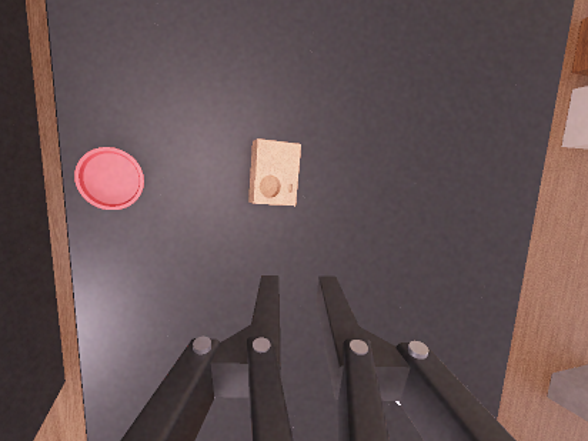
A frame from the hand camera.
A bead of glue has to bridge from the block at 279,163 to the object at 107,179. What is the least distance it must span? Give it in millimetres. 138 millimeters
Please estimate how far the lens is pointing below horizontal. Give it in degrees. 67°
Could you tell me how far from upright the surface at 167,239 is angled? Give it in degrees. 90°
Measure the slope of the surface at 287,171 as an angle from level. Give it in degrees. 0°
